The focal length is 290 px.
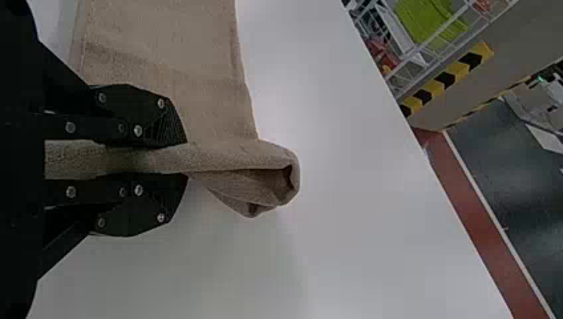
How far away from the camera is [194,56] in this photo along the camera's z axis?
334 millimetres

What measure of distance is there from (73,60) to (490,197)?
334.5 centimetres

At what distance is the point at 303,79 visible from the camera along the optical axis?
1.486 feet

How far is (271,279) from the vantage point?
0.26m

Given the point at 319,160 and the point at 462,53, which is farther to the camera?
the point at 462,53

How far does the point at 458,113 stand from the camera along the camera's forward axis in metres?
2.53

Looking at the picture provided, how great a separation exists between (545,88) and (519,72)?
3587mm

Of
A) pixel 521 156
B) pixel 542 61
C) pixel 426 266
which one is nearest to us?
pixel 426 266

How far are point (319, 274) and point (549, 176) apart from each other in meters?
5.45

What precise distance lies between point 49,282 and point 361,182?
0.33m

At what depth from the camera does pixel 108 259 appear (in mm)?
203

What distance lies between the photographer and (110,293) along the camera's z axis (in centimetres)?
19.4

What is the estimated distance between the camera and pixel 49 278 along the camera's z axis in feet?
0.60

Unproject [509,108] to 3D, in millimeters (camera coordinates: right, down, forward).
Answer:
(3731, -834, 4770)

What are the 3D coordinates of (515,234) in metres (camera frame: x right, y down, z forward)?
(2.120, 0.703, 2.632)

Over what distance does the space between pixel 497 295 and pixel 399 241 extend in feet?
0.64

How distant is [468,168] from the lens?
2.85m

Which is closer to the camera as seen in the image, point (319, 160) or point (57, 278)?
point (57, 278)

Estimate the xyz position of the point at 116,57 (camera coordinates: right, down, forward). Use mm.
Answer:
(-166, -98, 279)

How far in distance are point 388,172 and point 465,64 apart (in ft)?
6.42

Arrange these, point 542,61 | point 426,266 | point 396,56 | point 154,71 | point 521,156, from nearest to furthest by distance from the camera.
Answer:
point 154,71
point 426,266
point 396,56
point 542,61
point 521,156

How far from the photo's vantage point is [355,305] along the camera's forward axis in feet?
0.94

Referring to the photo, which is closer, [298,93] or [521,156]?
[298,93]
